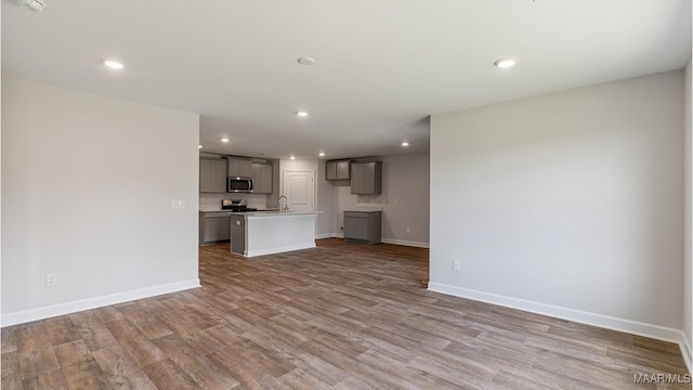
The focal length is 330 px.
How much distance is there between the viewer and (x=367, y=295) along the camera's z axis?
4.20m

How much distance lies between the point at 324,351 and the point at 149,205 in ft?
9.51

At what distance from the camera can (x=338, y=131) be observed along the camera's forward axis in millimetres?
5695

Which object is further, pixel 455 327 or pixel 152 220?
pixel 152 220

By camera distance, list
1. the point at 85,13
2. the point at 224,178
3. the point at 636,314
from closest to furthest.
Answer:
the point at 85,13, the point at 636,314, the point at 224,178

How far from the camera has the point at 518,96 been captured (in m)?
3.66

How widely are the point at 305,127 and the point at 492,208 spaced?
3.05 m

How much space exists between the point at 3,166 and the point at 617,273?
595 cm

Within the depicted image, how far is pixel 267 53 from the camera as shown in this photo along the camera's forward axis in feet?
8.62

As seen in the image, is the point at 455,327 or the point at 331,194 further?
the point at 331,194

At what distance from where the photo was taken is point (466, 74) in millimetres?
3029

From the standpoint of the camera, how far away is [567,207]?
11.2ft

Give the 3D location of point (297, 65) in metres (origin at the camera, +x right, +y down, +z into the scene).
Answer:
(-0.43, -1.12, 2.85)

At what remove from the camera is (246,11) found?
2037 mm

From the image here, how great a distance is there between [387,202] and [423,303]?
545cm

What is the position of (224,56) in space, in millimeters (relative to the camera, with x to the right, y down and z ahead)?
(-999, -1132, 2695)

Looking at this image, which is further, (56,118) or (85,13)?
(56,118)

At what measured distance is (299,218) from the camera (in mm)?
7793

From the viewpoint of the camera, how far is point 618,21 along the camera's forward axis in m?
2.11

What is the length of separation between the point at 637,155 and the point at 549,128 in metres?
0.79

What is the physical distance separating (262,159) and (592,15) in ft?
28.3

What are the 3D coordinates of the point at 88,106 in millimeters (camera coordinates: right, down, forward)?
(-2847, -973, 3623)

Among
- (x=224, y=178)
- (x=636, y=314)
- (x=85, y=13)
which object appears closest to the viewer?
(x=85, y=13)
